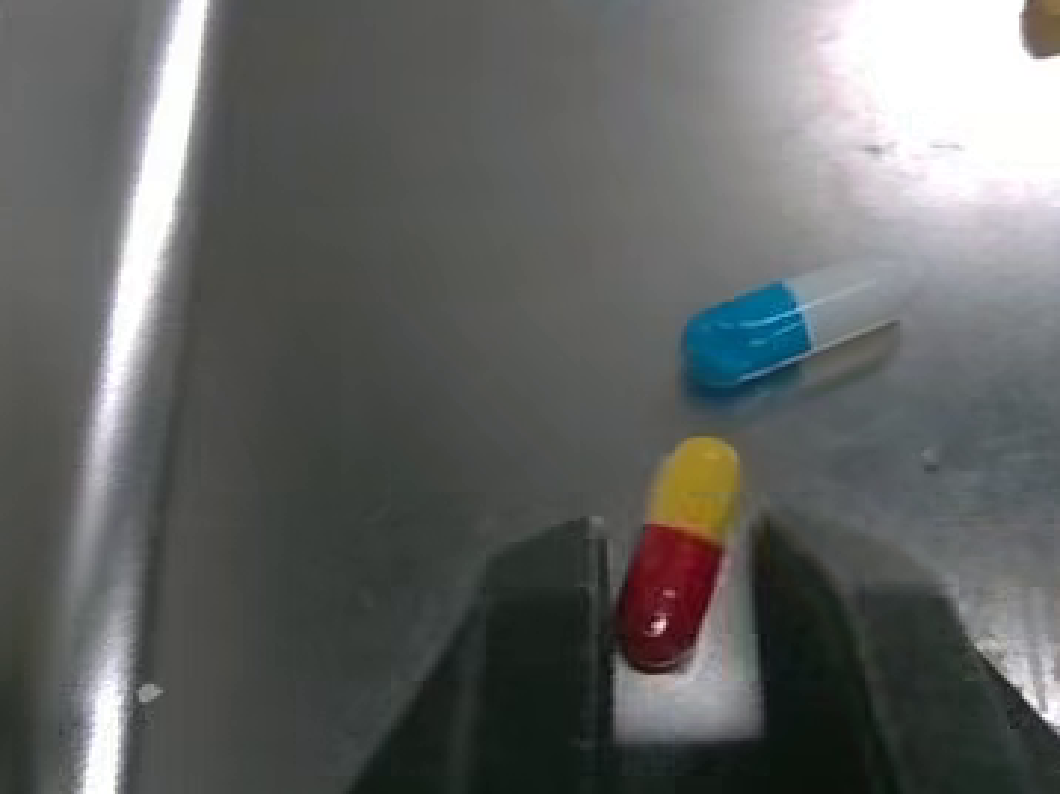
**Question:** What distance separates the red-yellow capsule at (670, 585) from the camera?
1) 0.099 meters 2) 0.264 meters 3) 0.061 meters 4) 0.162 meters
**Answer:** 1

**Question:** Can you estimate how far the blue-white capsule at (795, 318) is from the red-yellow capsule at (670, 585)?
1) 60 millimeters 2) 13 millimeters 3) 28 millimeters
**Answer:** 3

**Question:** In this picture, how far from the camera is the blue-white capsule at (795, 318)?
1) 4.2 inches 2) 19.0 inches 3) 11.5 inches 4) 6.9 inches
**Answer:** 1

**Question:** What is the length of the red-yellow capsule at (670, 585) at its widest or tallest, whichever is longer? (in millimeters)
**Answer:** 21 millimeters

